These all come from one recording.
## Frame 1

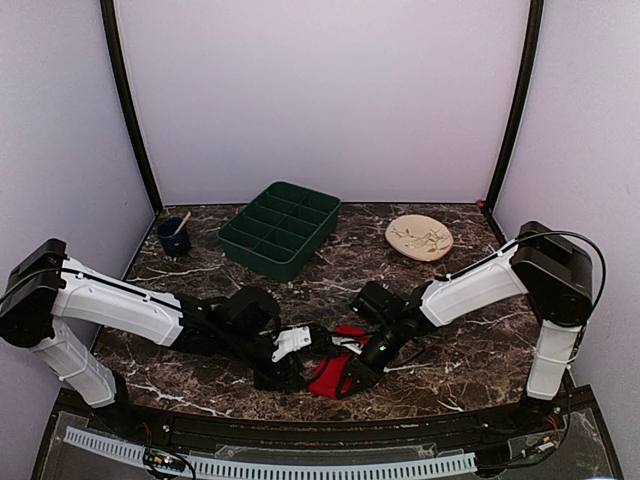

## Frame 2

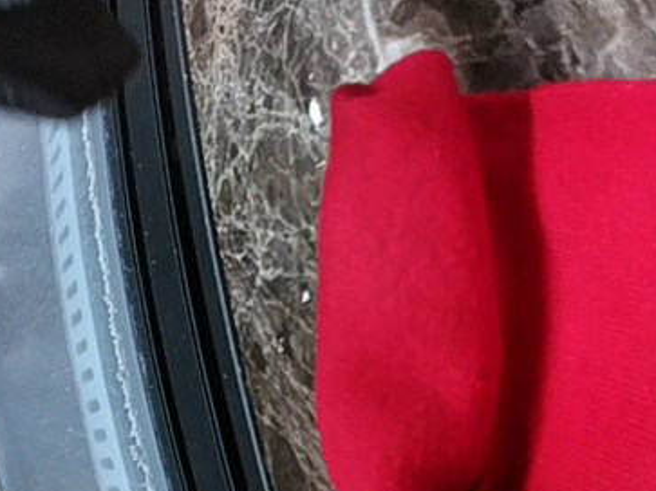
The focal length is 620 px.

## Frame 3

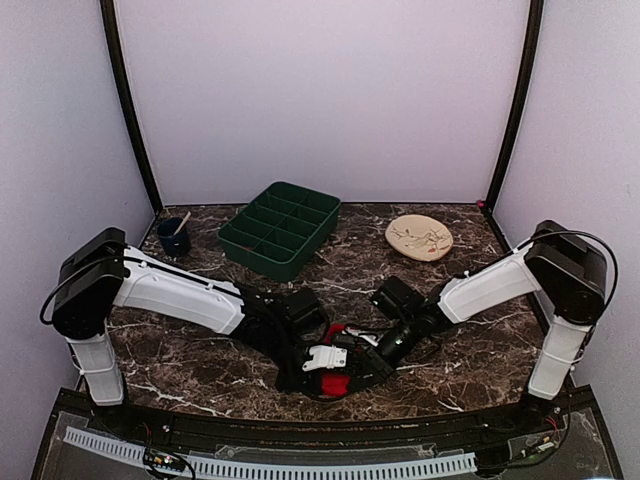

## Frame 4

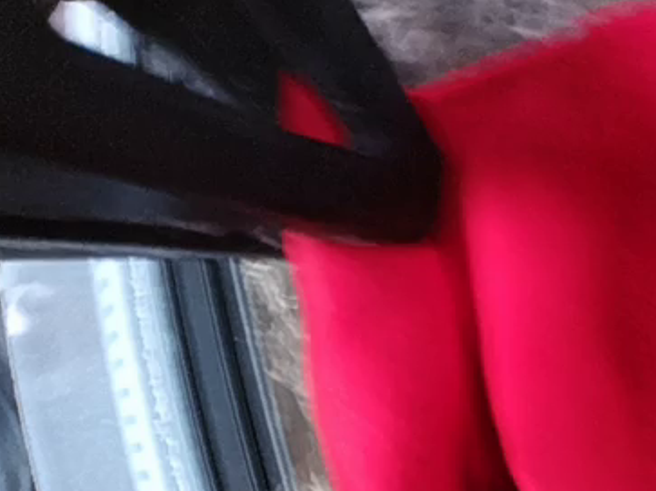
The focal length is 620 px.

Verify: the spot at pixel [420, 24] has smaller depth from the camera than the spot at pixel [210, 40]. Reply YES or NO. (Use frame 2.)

YES

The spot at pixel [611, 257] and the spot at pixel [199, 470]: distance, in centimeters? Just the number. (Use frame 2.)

12.8

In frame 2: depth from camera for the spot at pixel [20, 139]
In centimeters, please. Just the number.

28.5

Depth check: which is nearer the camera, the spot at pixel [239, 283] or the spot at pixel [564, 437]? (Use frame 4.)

spot at pixel [564, 437]

